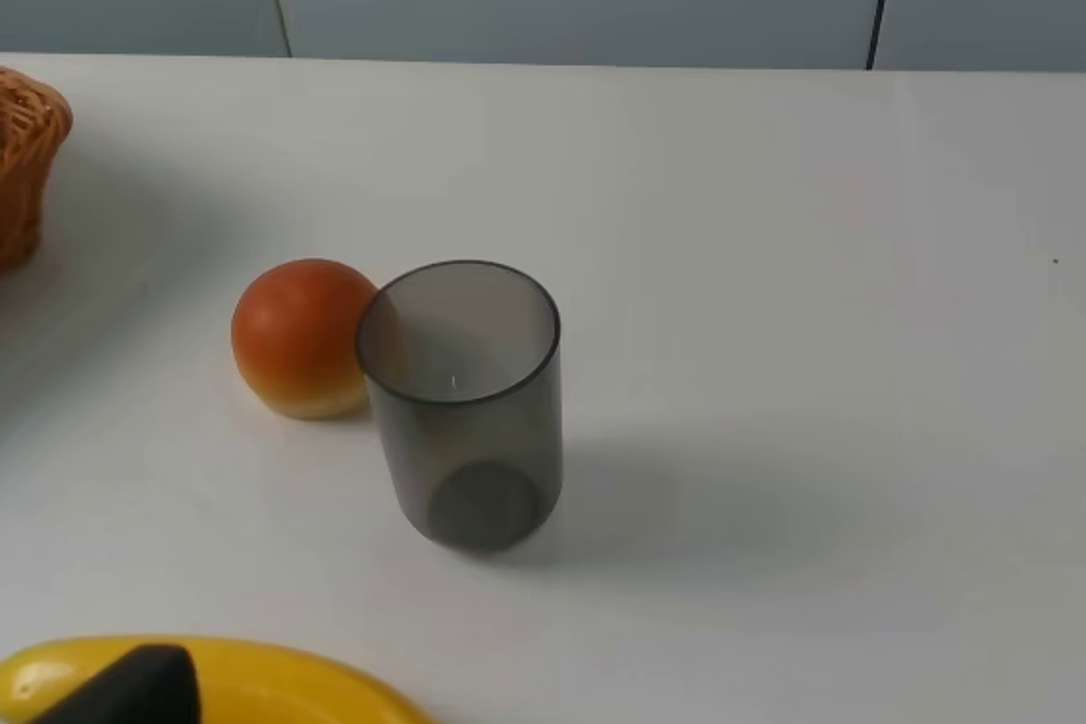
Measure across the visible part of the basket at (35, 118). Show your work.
Real span ≈ 7.7 cm
Opposite edges: (36, 83), (36, 249)
Span in pixels = 249 - 83 = 166 px
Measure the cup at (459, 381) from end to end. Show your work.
Real span ≈ 10.8 cm
Opposite edges: (457, 262), (462, 549)
Span in pixels = √((462 - 457)² + (549 - 262)²) = 287 px
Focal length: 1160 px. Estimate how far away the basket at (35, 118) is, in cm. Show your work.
Depth = focal length · real span / span in pixels = 1160 · 7.7 / 166 = 53.8 cm
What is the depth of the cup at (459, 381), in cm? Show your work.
Depth = focal length · real span / span in pixels = 1160 · 10.8 / 287 = 43.7 cm
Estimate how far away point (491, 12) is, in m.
0.785
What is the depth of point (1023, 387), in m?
0.507
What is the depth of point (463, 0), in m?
0.780
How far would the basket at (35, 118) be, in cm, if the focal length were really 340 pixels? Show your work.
Depth = focal length · real span / span in pixels = 340 · 7.7 / 166 = 15.8 cm
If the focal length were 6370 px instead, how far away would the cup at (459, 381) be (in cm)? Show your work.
Depth = focal length · real span / span in pixels = 6370 · 10.8 / 287 = 239.7 cm
